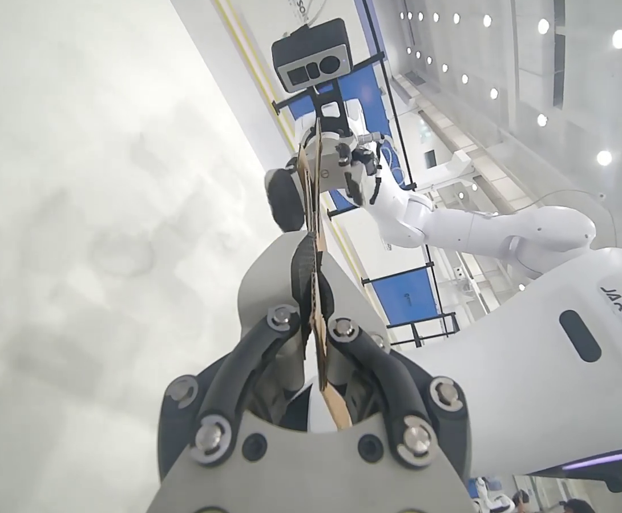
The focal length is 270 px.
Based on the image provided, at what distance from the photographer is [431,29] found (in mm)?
5755

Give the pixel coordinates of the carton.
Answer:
[325,356]

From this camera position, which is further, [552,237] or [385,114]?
[385,114]

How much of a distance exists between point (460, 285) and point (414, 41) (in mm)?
5800

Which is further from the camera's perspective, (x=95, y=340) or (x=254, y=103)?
(x=254, y=103)

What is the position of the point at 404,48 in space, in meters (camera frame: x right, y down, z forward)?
(2.261, -5.006, 6.316)

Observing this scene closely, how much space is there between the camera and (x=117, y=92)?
0.32 metres

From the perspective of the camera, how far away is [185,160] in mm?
414

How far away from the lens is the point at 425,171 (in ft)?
19.90

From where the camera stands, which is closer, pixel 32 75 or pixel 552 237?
pixel 32 75

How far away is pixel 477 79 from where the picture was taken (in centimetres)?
526.3

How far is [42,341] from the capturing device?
19.6 centimetres

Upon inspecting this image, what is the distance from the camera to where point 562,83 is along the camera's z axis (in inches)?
144.21

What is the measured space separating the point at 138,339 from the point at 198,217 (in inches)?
7.79

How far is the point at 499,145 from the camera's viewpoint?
5.28 metres

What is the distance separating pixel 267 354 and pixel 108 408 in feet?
0.79

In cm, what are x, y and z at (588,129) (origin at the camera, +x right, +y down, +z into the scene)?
(398.9, -183.4, 357.0)

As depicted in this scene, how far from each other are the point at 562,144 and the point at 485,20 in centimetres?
251.9
